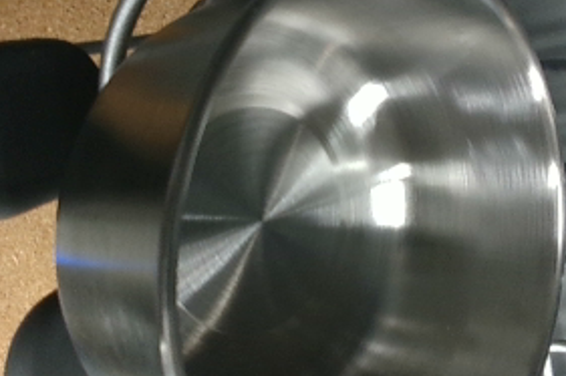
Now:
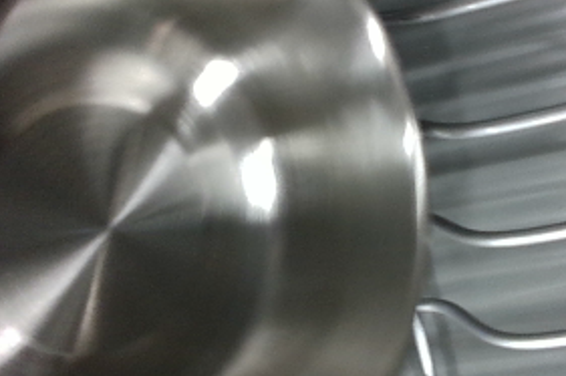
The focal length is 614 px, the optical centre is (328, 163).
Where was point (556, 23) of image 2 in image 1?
out of view
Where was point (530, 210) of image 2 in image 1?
out of view
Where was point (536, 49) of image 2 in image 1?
out of view
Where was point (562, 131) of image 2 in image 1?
out of view
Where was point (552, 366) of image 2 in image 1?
out of view
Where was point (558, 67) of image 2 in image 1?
out of view
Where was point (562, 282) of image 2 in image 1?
out of view
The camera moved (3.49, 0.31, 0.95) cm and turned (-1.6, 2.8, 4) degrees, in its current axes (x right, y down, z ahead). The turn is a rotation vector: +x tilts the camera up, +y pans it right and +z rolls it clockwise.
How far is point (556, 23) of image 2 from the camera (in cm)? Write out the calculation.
Same point in image 1: out of view, so can't triangulate
Depth ≈ 19.1 cm
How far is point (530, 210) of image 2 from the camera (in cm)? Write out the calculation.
Same point in image 1: out of view, so can't triangulate
Depth ≈ 21.0 cm
